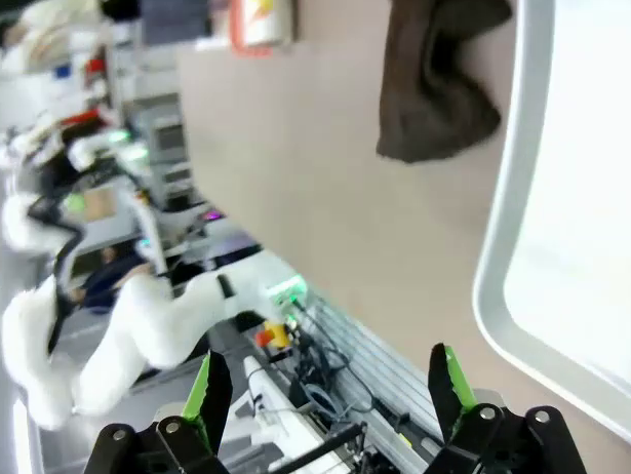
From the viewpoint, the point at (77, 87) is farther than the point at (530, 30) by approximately 421.3 cm.
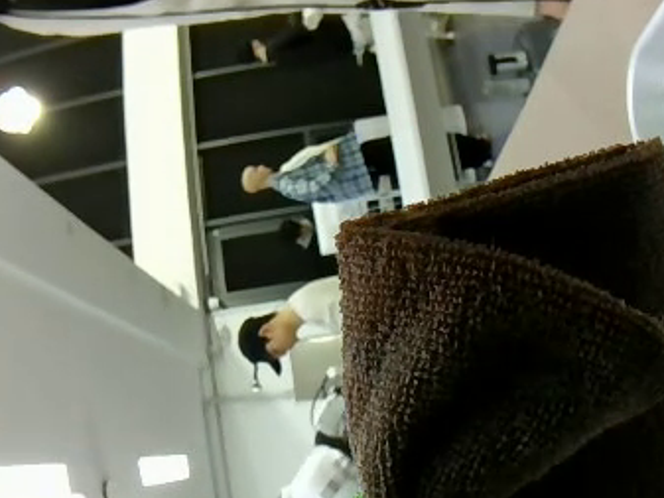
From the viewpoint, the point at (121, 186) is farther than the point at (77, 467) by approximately 229.8 cm.
